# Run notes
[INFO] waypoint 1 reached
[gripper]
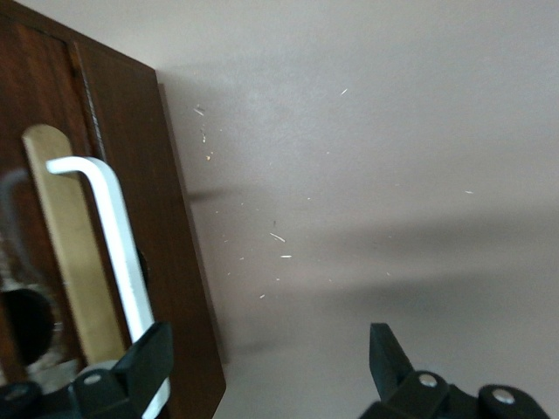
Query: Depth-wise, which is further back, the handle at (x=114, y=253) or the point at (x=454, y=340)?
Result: point at (x=454, y=340)
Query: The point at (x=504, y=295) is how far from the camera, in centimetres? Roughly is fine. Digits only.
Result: 31
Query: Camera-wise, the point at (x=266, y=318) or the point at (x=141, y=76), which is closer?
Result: point at (x=141, y=76)
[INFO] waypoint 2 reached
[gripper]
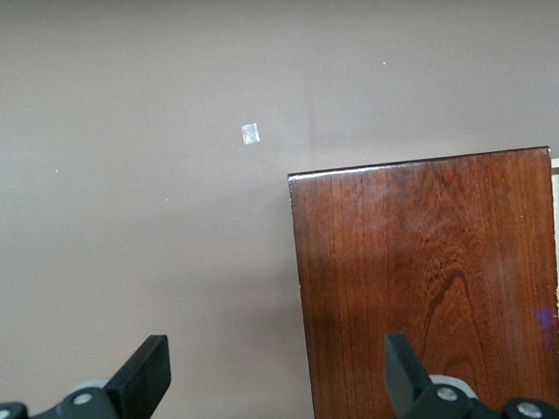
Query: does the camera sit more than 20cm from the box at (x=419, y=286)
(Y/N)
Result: Y
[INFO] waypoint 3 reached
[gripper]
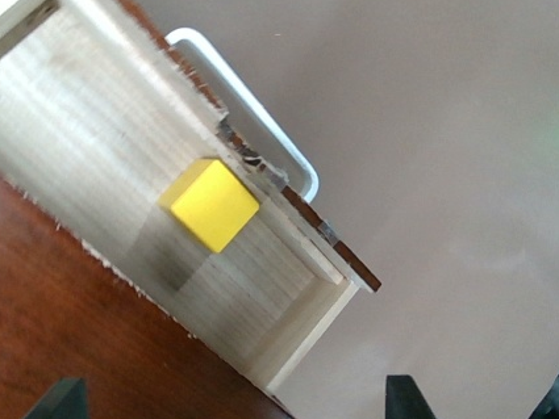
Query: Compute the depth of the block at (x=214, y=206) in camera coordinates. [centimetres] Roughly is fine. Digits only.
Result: 37
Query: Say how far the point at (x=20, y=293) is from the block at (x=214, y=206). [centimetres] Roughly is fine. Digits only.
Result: 14
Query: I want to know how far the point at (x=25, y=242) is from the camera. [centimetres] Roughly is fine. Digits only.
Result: 28
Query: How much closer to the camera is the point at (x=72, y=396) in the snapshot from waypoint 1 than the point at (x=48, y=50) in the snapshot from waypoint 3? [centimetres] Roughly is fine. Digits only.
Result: 25
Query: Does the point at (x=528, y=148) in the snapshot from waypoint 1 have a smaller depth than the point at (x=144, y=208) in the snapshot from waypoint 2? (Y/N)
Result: Y
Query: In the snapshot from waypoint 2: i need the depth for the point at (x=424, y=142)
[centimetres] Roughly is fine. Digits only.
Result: 56
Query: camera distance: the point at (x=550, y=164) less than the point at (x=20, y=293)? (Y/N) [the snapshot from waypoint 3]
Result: N
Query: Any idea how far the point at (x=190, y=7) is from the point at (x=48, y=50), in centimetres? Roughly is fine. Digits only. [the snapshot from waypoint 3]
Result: 19
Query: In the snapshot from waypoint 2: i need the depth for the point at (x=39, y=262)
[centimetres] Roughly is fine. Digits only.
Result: 61
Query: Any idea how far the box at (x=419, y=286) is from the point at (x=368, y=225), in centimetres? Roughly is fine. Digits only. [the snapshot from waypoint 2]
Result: 8
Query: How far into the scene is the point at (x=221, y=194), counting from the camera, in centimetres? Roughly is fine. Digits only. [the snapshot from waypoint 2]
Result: 58
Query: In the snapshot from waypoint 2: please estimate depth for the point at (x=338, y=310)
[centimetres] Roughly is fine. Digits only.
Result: 37
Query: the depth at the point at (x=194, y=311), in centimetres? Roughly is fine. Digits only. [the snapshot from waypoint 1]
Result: 33
